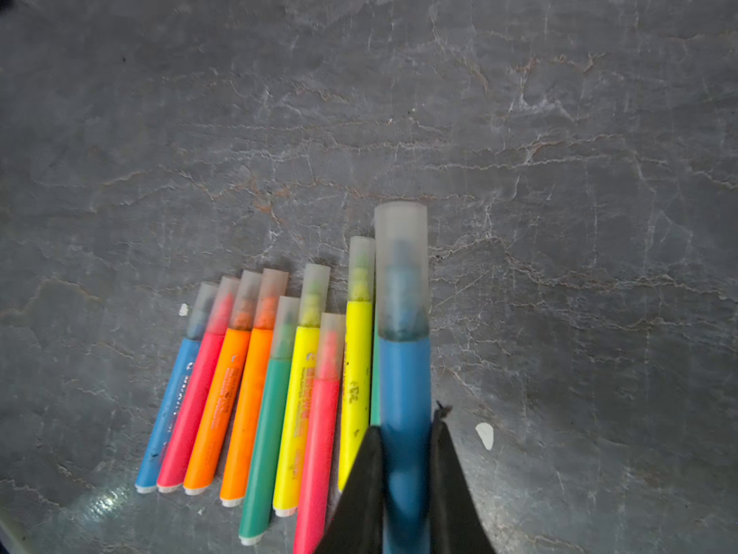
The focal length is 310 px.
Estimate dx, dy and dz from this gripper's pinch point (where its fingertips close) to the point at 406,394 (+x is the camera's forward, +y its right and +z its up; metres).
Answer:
(-0.012, 0.000, 0.018)

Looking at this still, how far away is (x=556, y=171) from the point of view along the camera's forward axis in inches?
6.15

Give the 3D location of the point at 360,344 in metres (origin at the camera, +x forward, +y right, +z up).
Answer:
(0.178, -0.003, -0.035)

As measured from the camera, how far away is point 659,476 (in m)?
0.128

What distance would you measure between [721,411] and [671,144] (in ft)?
0.386

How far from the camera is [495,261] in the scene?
16.4 centimetres

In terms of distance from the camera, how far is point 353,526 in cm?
6.3

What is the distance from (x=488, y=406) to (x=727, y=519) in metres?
0.102

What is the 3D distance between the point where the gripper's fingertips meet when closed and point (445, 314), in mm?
88

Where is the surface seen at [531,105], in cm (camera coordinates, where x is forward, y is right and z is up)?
(16.4, 9.2, 9.1)

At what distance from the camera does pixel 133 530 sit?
9.51 inches

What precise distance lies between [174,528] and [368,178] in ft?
0.820

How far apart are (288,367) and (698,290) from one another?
0.214 metres

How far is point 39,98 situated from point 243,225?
0.302 meters

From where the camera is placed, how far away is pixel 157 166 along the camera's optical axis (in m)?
0.275

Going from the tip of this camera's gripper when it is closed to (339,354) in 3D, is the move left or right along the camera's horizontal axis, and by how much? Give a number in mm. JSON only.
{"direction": "left", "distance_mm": 26}

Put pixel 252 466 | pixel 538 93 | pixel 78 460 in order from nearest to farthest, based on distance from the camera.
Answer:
1. pixel 538 93
2. pixel 252 466
3. pixel 78 460

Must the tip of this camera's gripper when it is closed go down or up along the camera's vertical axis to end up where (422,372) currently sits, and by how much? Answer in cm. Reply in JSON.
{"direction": "up", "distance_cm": 2.3}

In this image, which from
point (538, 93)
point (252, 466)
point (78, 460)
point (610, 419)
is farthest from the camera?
point (78, 460)

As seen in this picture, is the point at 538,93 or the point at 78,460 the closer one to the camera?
the point at 538,93

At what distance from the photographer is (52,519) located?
10.75 inches

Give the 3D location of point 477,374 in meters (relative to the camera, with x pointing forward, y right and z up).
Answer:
(0.162, 0.058, -0.048)

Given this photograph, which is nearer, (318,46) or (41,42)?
(318,46)

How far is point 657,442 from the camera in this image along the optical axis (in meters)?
0.129

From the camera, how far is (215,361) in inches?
8.56

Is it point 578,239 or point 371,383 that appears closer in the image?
point 578,239

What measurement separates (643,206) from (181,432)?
290 mm
